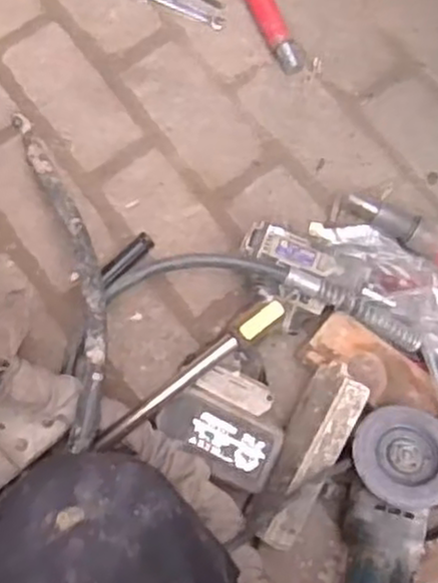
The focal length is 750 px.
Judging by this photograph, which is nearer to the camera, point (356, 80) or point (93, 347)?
point (93, 347)

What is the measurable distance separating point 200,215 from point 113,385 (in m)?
0.207

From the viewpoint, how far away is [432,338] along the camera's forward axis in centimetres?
75.4

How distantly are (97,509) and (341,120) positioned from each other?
1.841ft

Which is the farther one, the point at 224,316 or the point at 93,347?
the point at 224,316

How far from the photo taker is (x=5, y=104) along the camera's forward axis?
815mm

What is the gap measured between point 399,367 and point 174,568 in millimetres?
374

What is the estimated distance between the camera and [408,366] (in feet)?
2.500

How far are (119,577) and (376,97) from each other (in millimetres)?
631

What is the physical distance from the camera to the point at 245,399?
0.714 meters

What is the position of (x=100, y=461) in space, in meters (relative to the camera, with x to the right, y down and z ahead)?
(-0.079, 0.113, 0.495)

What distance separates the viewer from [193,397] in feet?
2.300

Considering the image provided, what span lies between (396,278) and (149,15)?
16.28 inches

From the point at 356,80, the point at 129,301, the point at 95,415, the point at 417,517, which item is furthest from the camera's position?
the point at 356,80

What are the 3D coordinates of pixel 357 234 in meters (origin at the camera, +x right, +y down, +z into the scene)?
(0.144, -0.061, 0.817)

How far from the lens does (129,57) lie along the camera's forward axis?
33.74 inches

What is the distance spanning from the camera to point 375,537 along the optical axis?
69.5 centimetres

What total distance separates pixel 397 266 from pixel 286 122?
20.4 cm

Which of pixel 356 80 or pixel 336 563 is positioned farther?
pixel 356 80

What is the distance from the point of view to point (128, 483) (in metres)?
0.482

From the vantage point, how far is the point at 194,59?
34.16 inches

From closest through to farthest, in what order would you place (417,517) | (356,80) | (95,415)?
(95,415)
(417,517)
(356,80)

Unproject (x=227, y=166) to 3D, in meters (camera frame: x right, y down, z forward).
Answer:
(0.007, -0.139, 0.836)
